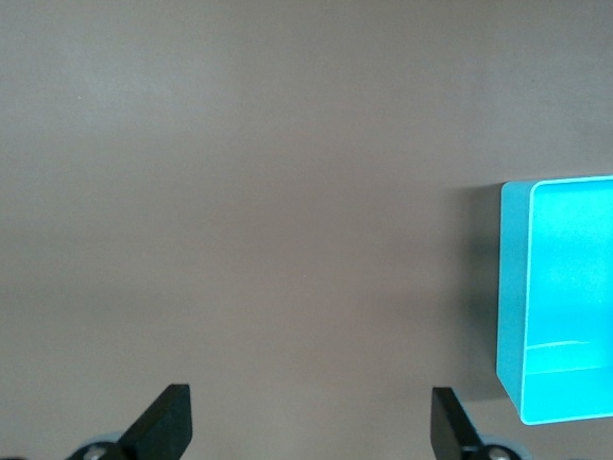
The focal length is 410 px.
[INFO] the box at (514, 296) left or right of hand: right
